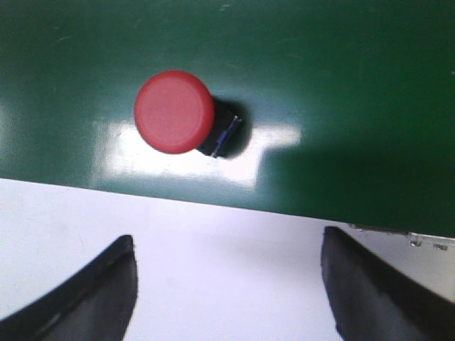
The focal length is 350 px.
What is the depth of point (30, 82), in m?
0.25
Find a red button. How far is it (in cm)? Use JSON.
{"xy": [174, 106], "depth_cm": 15.8}
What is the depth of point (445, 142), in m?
0.20
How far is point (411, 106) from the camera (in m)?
0.21
